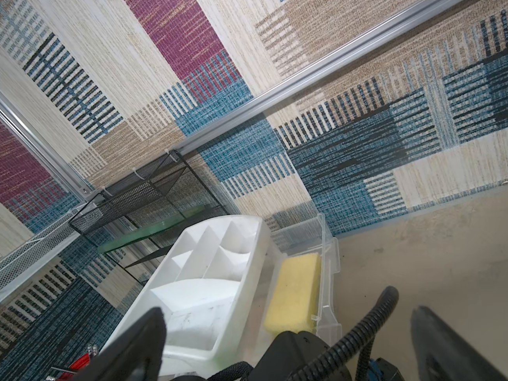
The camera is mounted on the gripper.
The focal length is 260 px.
end effector approach distance the yellow sponge (millimetres):
199
side offset from the gripper to the yellow sponge (millimetres; positive means right):
+2
